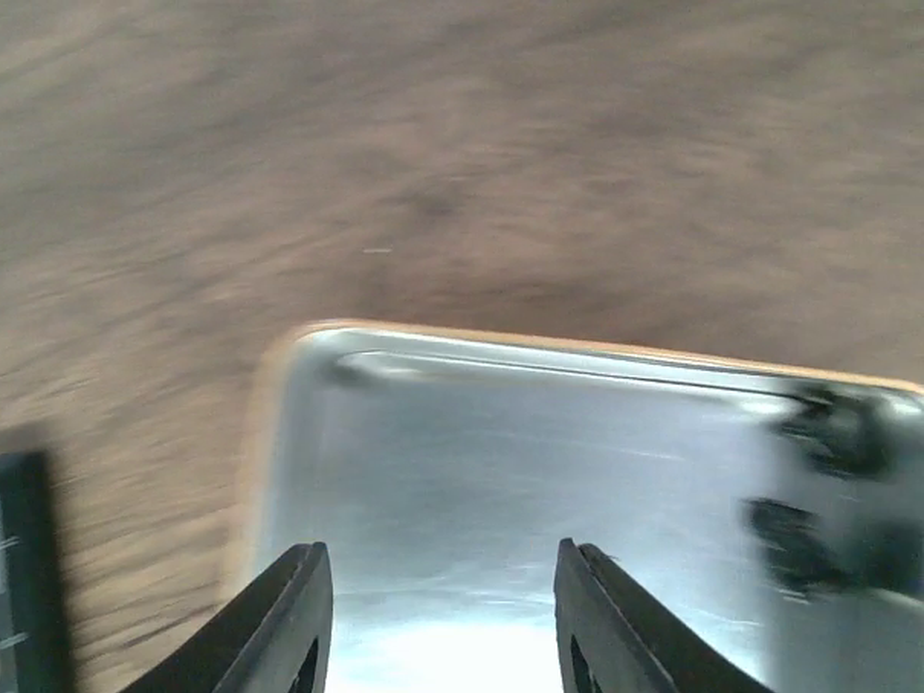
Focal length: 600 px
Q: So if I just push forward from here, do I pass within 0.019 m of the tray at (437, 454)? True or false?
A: False
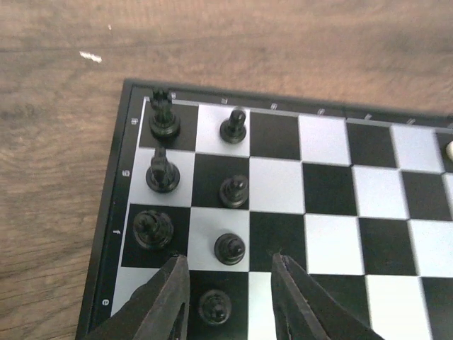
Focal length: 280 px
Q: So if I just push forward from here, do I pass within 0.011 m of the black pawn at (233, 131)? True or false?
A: False
